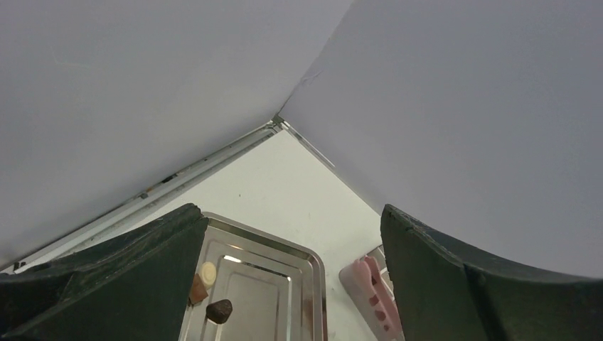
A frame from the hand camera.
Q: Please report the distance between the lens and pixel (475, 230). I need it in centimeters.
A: ~75 centimeters
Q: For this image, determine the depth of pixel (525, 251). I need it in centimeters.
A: ~71 centimeters
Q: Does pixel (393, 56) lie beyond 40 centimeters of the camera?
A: Yes
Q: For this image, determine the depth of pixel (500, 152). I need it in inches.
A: ~25 inches
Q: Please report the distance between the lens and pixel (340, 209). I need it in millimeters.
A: ~734 millimeters
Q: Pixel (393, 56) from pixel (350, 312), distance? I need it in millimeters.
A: ~528 millimeters
